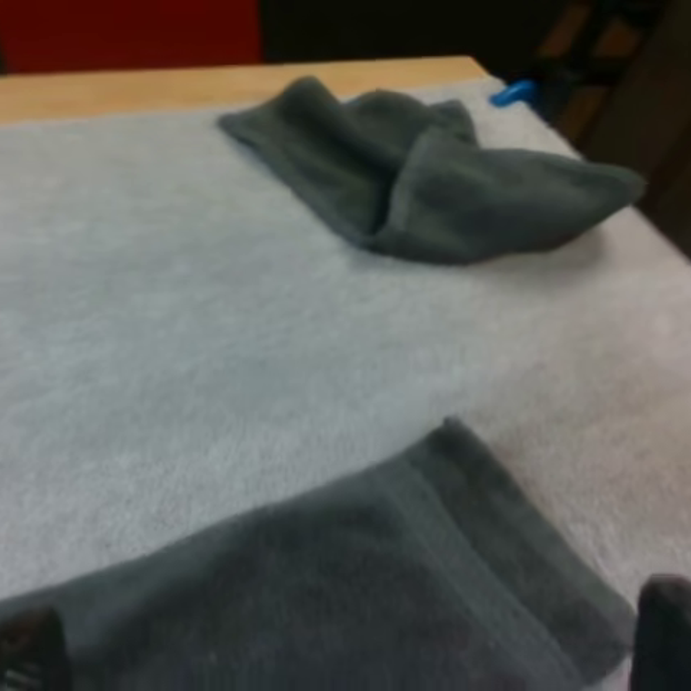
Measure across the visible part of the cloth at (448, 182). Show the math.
True size ≈ 24.2 cm
Edges: (255, 151), (617, 210)
Size in the image = √((617 − 255)² + (210 − 151)²) = 367 px
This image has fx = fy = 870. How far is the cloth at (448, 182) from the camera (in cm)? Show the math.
Distance = focal length × true size ÷ size in the image = 870 × 24.2 ÷ 367 = 57.4 cm
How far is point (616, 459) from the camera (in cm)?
48.2
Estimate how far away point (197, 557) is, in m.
0.367
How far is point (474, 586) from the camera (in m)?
0.392
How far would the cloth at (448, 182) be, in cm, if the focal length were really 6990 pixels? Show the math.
Distance = focal length × true size ÷ size in the image = 6990 × 24.2 ÷ 367 = 460.9 cm
